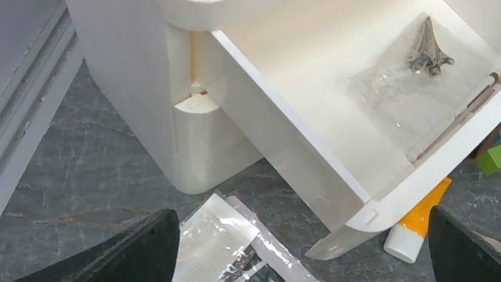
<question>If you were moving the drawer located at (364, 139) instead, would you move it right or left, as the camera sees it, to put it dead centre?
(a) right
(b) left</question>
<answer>b</answer>
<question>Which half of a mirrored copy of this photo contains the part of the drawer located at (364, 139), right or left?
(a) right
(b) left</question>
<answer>b</answer>
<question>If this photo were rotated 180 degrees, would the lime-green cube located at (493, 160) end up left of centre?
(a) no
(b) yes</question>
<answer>b</answer>
